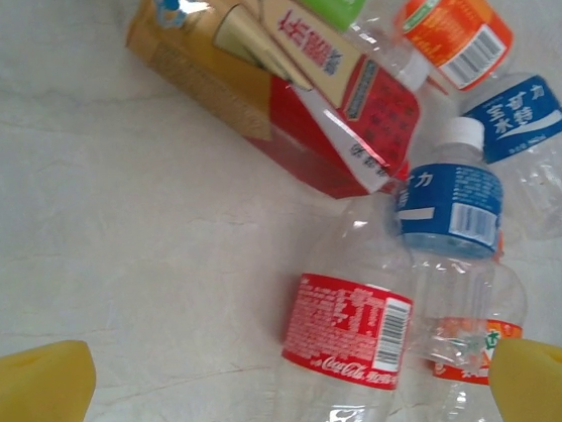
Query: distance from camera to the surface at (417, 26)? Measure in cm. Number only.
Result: 24.8
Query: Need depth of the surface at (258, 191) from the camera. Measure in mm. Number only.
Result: 229
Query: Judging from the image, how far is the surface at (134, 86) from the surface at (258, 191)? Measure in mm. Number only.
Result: 85
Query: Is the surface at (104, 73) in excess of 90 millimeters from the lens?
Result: yes
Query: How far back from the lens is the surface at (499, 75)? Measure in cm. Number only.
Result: 30.2
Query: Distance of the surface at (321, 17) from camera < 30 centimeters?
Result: yes
